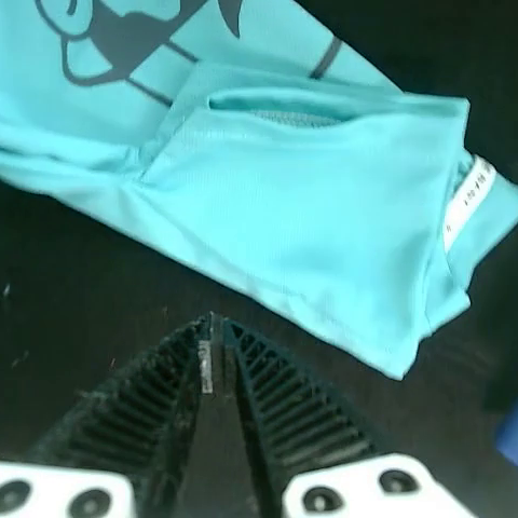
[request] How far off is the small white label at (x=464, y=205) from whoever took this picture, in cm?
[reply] Approximately 22.2 cm.
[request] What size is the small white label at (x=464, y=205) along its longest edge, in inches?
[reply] Approximately 1.5 in.
